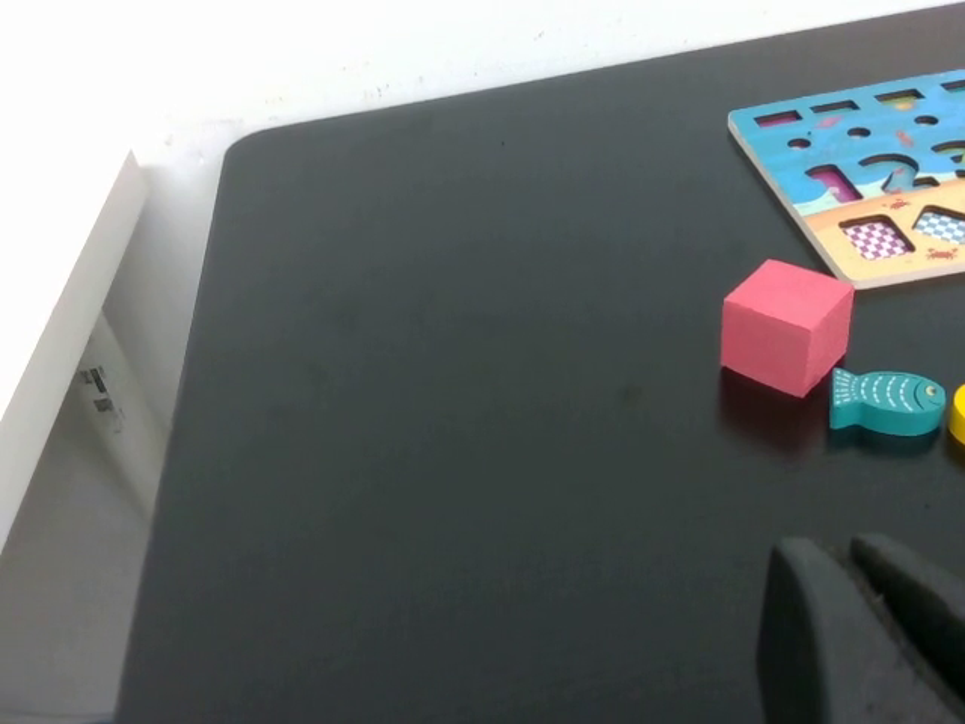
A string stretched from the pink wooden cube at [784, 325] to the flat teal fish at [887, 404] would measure 4.1cm.
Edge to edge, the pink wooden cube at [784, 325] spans 4.7cm.
